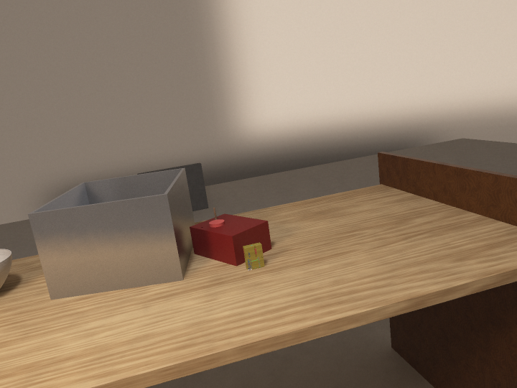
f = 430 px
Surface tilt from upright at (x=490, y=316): 0 degrees
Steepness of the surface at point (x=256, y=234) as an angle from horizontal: 90 degrees
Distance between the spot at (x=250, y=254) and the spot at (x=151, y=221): 24.0 centimetres
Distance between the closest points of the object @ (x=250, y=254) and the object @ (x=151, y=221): 15.0 centimetres
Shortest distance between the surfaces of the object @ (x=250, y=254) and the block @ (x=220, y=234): 3.3 centimetres
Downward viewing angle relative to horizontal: 13 degrees
